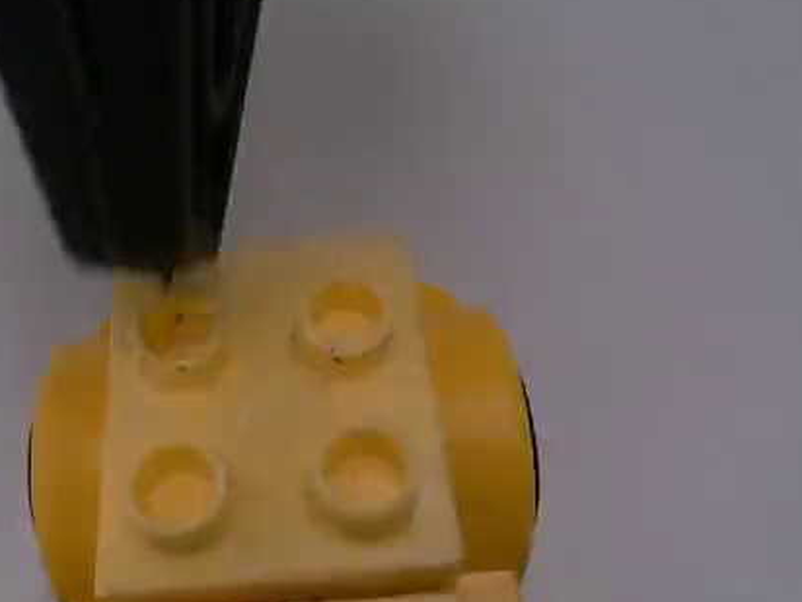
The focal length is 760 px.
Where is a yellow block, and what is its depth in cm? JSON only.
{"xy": [275, 464], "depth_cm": 6.9}
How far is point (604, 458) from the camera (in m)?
0.116
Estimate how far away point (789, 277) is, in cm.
13.2
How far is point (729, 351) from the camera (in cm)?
12.5
